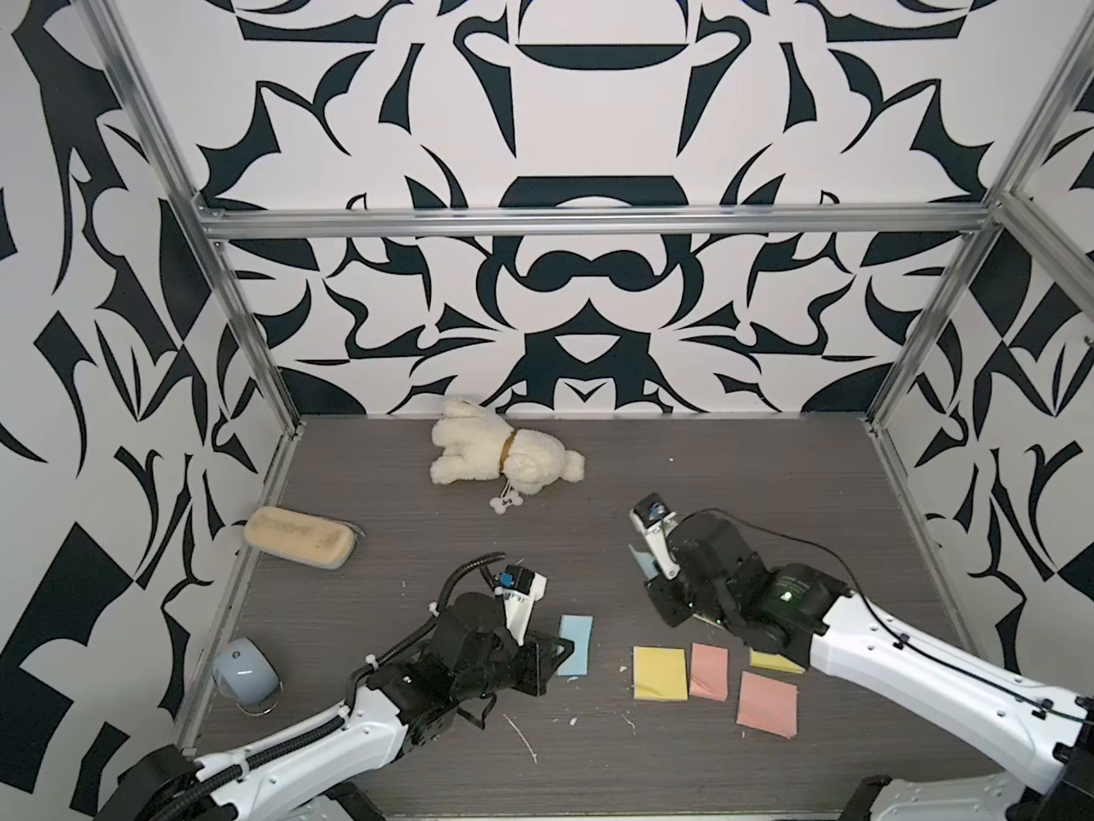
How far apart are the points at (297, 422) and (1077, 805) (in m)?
1.246
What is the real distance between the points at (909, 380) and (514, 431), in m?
0.746
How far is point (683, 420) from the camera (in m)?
1.256
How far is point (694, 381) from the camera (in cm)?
121.9
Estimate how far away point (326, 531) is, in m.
1.005
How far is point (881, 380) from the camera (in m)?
1.203
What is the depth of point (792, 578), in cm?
57.1
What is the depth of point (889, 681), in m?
0.494
